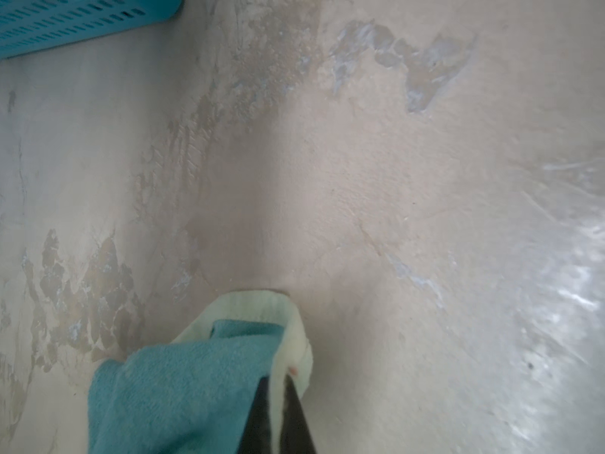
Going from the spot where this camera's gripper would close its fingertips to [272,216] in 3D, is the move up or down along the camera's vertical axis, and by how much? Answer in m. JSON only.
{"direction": "up", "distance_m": 0.054}

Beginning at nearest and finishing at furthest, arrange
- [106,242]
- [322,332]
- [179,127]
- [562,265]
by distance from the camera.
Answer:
[562,265] < [322,332] < [179,127] < [106,242]

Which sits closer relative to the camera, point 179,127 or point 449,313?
point 449,313

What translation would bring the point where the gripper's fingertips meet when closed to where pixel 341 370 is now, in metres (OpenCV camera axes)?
(0.029, 0.018, 0.035)

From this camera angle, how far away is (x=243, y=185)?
5.74 inches

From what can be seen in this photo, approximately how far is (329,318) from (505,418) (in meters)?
0.073

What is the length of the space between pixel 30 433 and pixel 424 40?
43.7 centimetres

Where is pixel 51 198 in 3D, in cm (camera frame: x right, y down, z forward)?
(-23.3, -2.5, 21.2)

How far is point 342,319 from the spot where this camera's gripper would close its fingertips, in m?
0.046

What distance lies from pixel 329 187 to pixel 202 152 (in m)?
0.085

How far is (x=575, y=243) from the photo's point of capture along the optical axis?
10.2cm

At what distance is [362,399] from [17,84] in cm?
40.5

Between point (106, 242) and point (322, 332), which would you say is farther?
point (106, 242)

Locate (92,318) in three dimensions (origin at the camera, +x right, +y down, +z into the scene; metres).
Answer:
(-0.173, 0.070, 0.194)

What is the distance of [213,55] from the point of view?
0.150 m

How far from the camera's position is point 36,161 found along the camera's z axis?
22.0 centimetres

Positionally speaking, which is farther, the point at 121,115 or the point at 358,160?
the point at 121,115

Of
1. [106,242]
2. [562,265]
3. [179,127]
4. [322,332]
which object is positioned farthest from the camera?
[106,242]

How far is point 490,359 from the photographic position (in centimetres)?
11.1

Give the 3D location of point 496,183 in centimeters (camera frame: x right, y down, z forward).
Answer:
(7.5, -1.6, 10.8)

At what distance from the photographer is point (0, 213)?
24.7 cm

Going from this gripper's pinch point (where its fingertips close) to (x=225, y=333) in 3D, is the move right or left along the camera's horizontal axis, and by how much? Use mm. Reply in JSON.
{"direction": "left", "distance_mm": 32}

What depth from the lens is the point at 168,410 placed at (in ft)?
0.362

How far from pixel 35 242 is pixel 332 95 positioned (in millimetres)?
301

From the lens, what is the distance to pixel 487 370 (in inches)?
4.38

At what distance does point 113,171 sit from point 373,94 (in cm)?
19.1

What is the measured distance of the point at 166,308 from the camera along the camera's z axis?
167 millimetres
